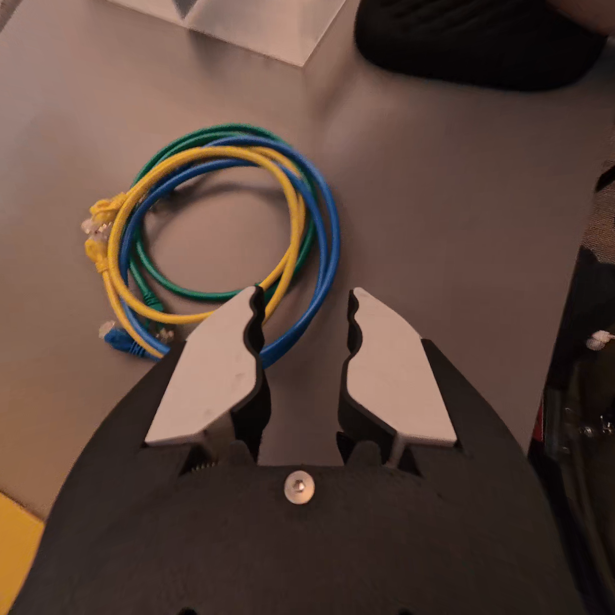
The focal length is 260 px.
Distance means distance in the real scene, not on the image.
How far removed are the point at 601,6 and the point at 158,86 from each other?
0.335 metres

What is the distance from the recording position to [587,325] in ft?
0.896

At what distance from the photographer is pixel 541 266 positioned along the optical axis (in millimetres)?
172

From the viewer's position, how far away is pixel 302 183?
18.4cm

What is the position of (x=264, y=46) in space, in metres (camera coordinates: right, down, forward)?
(-0.038, -0.230, 0.227)

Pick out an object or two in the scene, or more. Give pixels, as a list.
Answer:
- yellow cord (206,154)
- blue cord (335,240)
- green cord (186,291)
- clear plastic bin (252,29)

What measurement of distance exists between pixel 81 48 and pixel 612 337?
23.37 inches

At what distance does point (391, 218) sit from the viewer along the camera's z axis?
191 millimetres

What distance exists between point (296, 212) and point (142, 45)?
259 mm

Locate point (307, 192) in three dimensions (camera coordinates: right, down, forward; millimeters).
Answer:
(0, -81, 182)

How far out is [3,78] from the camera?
26.4 centimetres

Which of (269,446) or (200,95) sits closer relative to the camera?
(269,446)

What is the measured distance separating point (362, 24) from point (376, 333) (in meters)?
0.265

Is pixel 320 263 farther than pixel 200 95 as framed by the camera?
No

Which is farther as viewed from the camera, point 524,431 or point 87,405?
point 87,405

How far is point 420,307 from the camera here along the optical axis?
177mm

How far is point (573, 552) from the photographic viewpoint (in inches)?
9.13

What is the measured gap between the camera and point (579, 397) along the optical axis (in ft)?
0.790
